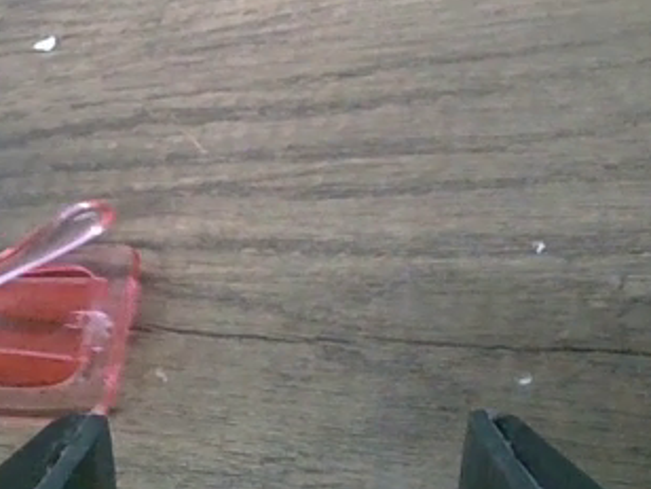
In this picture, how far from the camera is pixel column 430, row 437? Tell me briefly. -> Depth: 6.6 inches.
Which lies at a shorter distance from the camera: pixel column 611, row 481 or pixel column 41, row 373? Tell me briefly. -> Pixel column 611, row 481 is closer.
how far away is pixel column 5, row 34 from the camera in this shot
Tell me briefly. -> Pixel column 5, row 34 sits about 10.7 inches away.
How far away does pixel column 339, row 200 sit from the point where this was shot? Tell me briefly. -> 7.7 inches from the camera.
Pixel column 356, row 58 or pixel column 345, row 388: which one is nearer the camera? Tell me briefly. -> Pixel column 345, row 388 is closest.
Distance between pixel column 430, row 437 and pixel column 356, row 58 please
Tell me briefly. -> Roughly 3.8 inches in a straight line.
